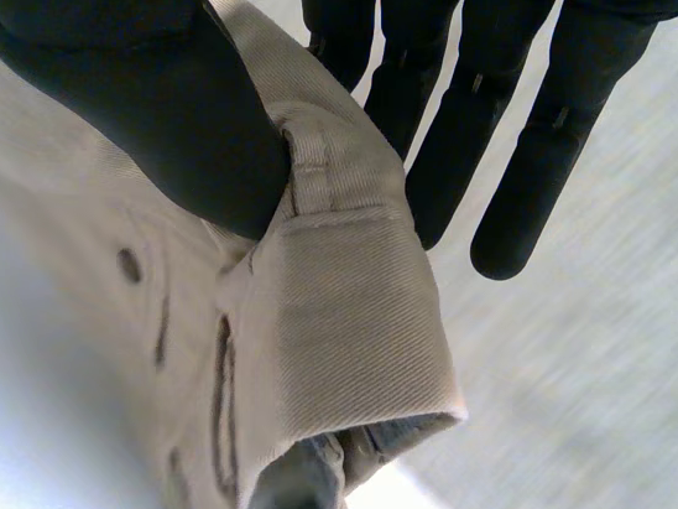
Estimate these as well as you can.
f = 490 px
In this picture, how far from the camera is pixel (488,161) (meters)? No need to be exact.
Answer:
Somewhere near 0.53 meters.
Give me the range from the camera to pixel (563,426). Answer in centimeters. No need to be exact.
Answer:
Depth: 49 centimeters.
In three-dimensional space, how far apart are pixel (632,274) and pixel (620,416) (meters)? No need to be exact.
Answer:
Close to 0.14 meters.
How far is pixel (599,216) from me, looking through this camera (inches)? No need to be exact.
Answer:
Roughly 19 inches from the viewpoint.
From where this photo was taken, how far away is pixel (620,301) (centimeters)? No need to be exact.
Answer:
It's roughly 48 centimeters from the lens.
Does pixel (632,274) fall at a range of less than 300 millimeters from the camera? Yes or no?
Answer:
no
